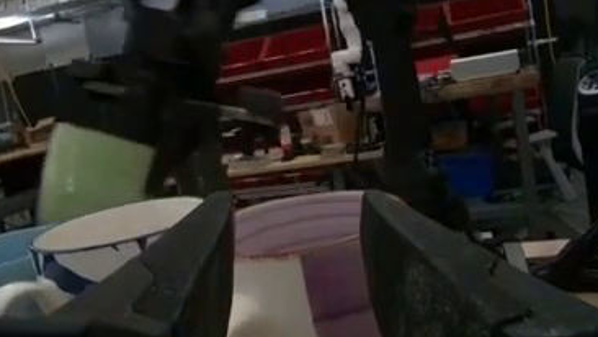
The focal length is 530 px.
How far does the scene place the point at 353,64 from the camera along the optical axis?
8.080 feet

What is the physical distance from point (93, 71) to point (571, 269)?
57.0 cm

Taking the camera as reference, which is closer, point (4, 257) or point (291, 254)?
point (291, 254)

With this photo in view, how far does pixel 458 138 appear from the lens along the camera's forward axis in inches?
102.89

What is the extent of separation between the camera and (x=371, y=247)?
0.10 m

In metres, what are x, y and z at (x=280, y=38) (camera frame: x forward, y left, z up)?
(3.399, 0.127, 0.848)

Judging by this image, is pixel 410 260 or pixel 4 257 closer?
pixel 410 260

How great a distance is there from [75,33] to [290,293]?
198.35 inches

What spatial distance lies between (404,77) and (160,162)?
372mm

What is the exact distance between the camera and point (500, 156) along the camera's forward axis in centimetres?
257.0

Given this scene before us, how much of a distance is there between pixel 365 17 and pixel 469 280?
61.8 cm

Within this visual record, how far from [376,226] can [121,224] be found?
0.590ft

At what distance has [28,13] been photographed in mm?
4534

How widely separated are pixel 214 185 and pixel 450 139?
2.16m

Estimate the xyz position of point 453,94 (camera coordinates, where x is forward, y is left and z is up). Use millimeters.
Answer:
(2351, -670, 329)

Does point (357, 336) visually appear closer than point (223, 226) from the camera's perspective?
No

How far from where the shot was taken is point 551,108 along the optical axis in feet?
8.24

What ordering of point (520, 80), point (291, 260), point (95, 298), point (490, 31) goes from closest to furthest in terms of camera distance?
point (95, 298), point (291, 260), point (520, 80), point (490, 31)

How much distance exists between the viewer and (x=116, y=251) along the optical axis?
0.694ft

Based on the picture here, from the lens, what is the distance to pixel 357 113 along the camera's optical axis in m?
2.66

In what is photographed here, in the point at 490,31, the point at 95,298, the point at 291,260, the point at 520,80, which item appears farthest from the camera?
the point at 490,31

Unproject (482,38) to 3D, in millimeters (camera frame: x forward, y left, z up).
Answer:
(3194, -1091, 780)

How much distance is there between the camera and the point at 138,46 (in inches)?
15.32
